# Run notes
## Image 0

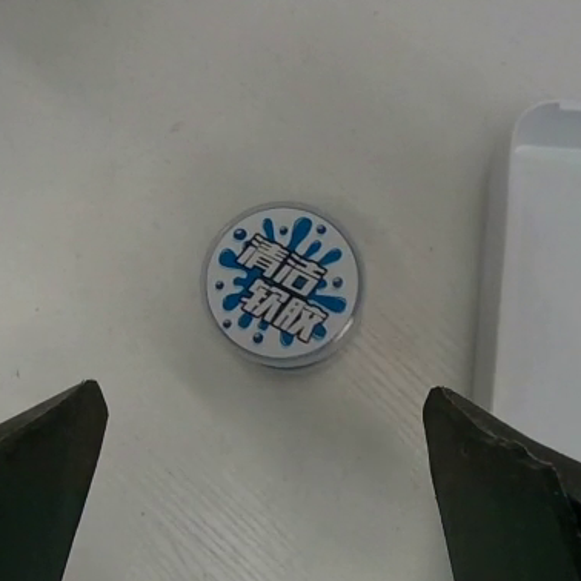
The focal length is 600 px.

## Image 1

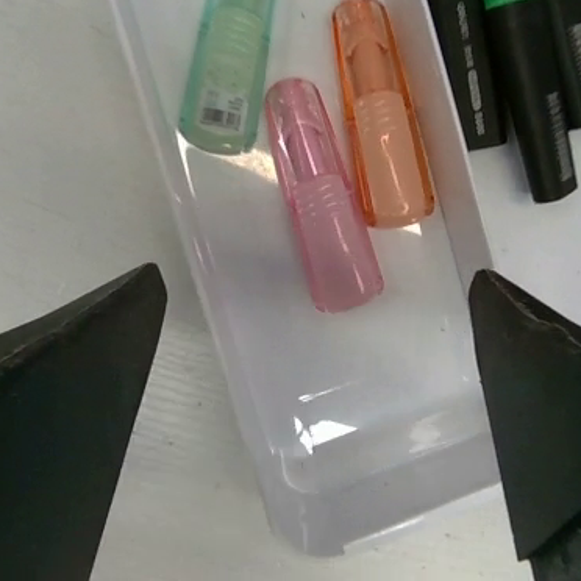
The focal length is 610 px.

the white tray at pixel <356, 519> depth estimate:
20.5 centimeters
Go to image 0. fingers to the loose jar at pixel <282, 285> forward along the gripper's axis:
7.8 centimeters
